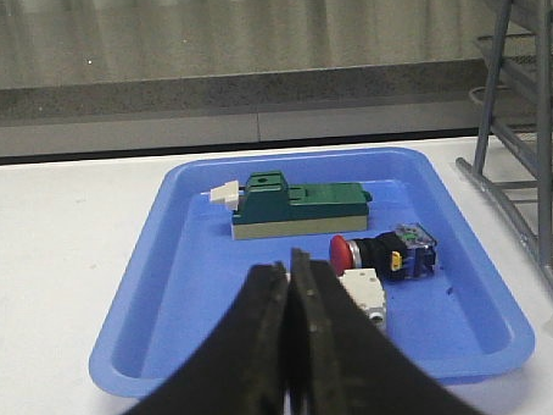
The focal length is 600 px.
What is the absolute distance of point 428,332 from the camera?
402 mm

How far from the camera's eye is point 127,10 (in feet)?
3.662

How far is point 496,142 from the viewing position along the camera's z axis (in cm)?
66.6

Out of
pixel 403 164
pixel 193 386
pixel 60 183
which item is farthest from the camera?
pixel 60 183

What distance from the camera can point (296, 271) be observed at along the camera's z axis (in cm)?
11.2

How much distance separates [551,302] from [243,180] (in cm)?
31.0

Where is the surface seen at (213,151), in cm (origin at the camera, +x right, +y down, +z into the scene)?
(-7.7, -6.8, 72.8)

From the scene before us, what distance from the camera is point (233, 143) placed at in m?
0.720

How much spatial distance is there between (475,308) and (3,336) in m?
0.328

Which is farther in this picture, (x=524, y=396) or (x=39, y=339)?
(x=39, y=339)

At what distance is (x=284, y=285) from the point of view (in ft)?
0.365

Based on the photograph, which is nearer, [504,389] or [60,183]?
[504,389]

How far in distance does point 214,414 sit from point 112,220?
0.533m

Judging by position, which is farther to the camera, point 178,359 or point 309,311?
point 178,359

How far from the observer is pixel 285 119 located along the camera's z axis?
703mm

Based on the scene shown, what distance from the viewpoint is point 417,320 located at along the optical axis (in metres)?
0.413

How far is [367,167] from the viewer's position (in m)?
0.609

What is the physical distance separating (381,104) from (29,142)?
419 mm

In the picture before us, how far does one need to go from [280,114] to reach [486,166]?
0.239m

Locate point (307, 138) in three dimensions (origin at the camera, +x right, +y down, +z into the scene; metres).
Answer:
(0.038, -0.083, 0.716)

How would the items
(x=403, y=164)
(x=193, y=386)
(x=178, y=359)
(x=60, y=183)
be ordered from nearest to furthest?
(x=193, y=386) → (x=178, y=359) → (x=403, y=164) → (x=60, y=183)

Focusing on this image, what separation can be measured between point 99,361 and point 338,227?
0.237 metres

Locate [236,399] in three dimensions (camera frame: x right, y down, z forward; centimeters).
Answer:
(-0.5, 2.2, 7.2)
